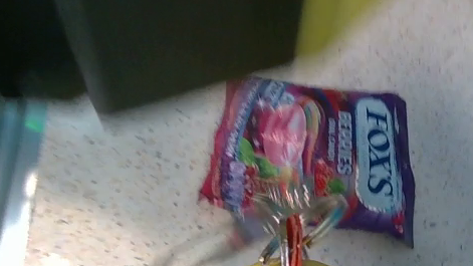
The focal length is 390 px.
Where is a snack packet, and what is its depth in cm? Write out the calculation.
Location: (338, 142)
Edges: (215, 135), (410, 171)
Size in pixels = √((410 - 215)² + (171 - 135)²) = 198 px
Actual size ≈ 16.1 cm
Depth = focal length · actual size / size in pixels = 390 · 16.1 / 198 = 31.7 cm
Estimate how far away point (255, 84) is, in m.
0.32
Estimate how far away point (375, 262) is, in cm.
28.9
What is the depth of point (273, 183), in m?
0.29
